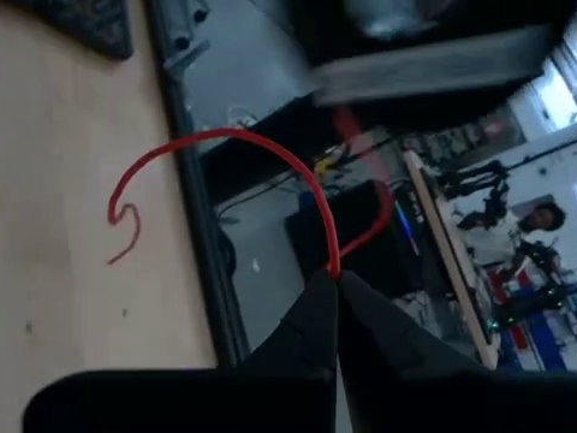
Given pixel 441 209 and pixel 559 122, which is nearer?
pixel 441 209

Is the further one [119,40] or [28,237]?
[119,40]

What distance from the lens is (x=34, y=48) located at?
33.3 cm

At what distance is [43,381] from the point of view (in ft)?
0.817

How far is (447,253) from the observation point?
203.5 cm

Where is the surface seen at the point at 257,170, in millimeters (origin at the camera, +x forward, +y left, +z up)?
(968, 75, 114)

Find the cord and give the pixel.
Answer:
[226,132]

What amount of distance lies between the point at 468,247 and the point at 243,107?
5.904ft

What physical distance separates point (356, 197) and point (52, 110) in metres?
1.719

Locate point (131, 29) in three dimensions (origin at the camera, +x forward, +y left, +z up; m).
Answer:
(0.420, 0.168, 0.200)

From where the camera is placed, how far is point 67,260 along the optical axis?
29.1cm

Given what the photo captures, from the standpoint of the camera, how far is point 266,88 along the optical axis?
271.2 cm

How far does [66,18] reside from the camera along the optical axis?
353 mm

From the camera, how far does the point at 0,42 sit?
0.308 m

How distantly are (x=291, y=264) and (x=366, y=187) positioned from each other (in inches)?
22.15

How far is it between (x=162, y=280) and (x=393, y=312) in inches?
12.41

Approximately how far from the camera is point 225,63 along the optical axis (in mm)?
2330

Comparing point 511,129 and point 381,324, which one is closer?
point 381,324
